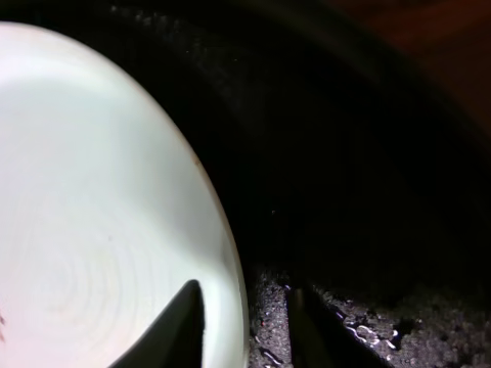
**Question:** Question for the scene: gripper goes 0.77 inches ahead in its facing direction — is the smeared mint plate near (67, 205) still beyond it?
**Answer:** yes

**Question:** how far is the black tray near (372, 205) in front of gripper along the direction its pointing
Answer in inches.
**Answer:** Approximately 0.6 inches.

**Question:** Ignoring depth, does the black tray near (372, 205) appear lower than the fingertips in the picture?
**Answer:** No.

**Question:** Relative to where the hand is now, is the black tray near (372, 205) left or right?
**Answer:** The black tray near (372, 205)? right.

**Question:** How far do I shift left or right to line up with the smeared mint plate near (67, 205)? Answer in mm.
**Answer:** It comes to 65 millimetres left.

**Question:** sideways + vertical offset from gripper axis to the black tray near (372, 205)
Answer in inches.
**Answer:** The gripper should go 1.6 inches right and 0.9 inches up.

